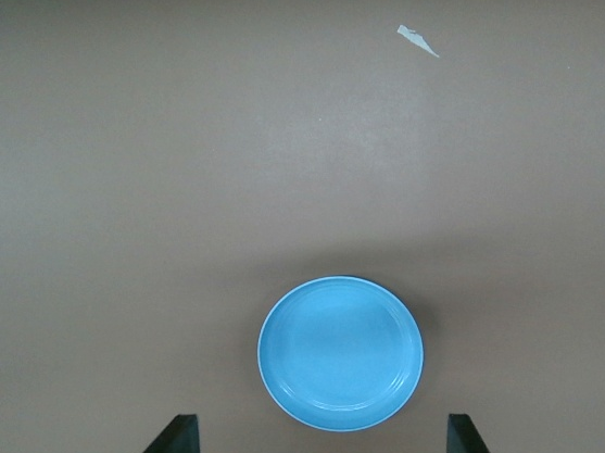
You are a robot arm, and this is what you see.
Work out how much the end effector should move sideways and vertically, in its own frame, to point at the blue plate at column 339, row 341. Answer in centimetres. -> Left: 0.4 cm, down: 6.3 cm
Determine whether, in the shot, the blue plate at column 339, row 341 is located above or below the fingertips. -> Above
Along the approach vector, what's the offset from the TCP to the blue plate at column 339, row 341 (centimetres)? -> ~34.8 cm
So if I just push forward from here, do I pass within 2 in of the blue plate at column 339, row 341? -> No
